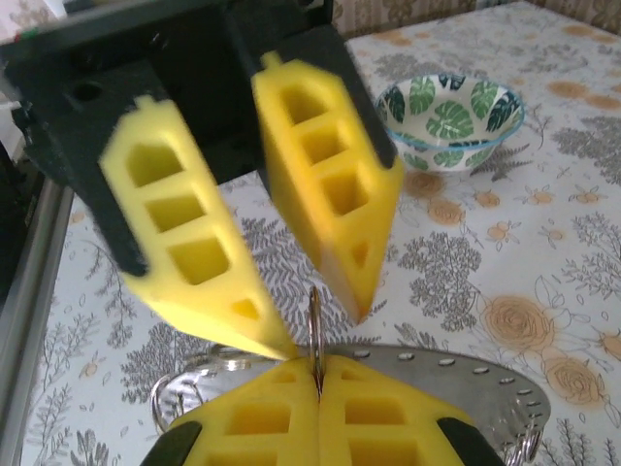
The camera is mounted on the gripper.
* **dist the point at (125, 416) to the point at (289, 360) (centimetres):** 19.1
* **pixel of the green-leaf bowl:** (451, 121)
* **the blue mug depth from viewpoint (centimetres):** not visible
